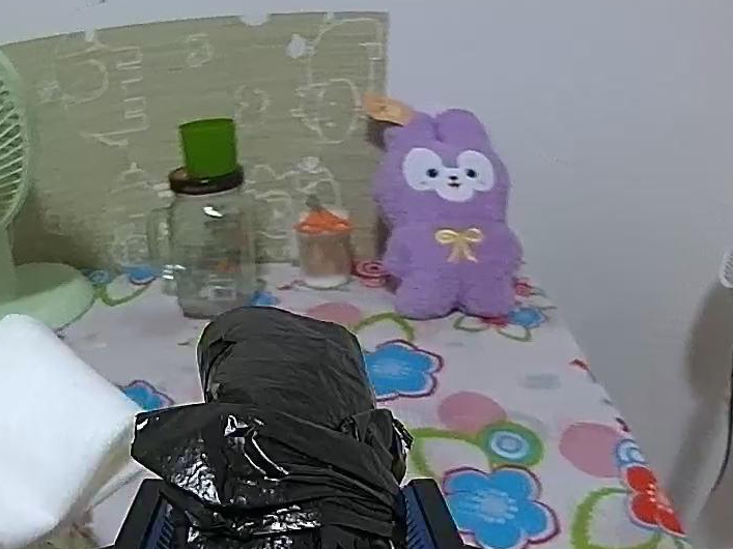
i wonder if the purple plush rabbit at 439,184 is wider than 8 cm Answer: Yep
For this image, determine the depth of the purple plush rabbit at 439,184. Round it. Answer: 23 in.
